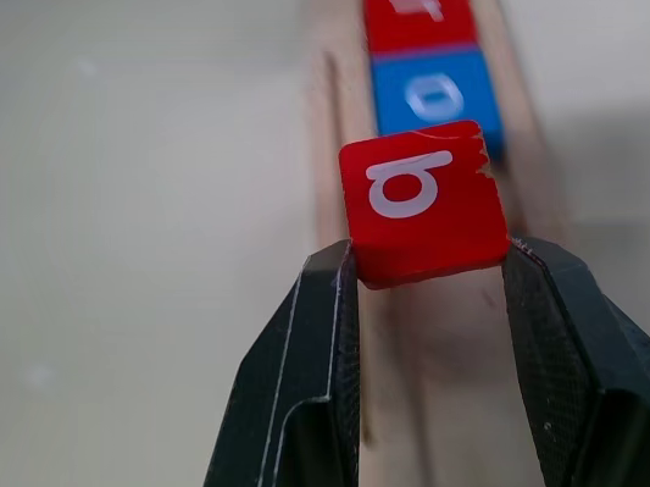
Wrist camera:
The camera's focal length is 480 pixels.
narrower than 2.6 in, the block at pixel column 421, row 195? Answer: Yep
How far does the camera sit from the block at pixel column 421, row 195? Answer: Somewhere near 4 in.
